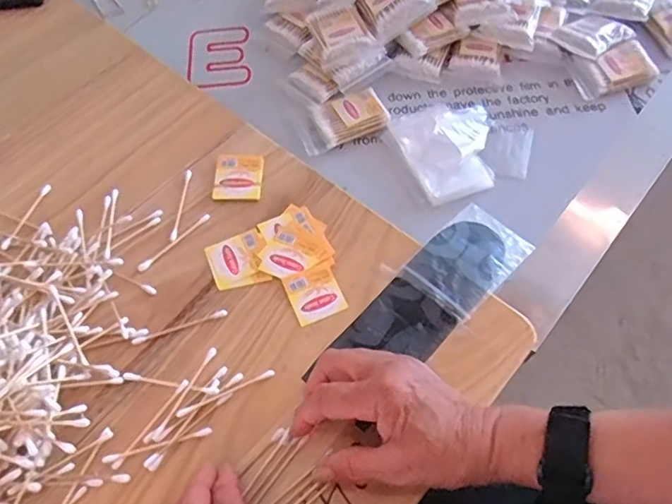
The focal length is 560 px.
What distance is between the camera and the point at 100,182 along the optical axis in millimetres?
488

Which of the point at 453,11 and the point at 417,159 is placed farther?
the point at 453,11

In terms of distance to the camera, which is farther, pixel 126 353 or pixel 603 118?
pixel 603 118

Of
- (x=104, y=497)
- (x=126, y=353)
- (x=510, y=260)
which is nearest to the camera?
(x=104, y=497)

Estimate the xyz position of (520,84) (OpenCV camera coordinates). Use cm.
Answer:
(20.3, -18.4, 61.5)

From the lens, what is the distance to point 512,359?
41.0 centimetres

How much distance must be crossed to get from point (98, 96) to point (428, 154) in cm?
32.3

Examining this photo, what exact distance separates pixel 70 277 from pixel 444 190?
1.095 feet

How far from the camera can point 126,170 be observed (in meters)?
0.496

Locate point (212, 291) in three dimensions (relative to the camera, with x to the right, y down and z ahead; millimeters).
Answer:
(-96, 31, 439)

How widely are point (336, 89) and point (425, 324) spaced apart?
280 mm

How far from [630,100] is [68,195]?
571mm

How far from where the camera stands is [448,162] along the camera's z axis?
548 mm

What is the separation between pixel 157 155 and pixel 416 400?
0.322 m

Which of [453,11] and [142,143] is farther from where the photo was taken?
[453,11]

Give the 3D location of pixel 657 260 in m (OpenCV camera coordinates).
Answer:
(0.591, 0.016, 1.032)

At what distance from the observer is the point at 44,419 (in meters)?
0.357

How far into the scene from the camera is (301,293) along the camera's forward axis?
17.22 inches

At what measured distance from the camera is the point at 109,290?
0.433 metres

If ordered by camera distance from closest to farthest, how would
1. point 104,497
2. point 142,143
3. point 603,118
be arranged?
point 104,497
point 142,143
point 603,118

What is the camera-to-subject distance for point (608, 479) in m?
0.299

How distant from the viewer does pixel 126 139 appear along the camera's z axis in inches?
20.17

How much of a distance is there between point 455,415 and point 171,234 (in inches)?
10.53
